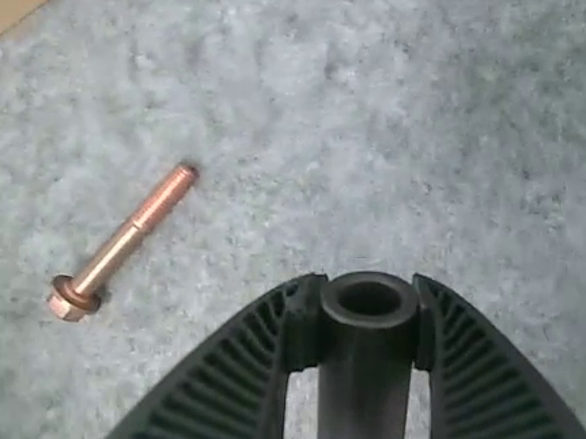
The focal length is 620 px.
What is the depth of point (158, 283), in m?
0.241
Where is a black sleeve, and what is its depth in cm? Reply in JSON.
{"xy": [366, 377], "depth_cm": 12.1}
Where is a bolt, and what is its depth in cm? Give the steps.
Pixel: (124, 245)
Opposite edges: (54, 313), (188, 189)
Apparent size = sqrt((188 - 54)**2 + (313 - 189)**2) = 183 px
Real size ~ 6.7 cm
Depth = focal length * real size / apparent size = 620 * 6.7 / 183 = 22.7 cm
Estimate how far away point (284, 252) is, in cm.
23.0
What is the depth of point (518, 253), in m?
0.210
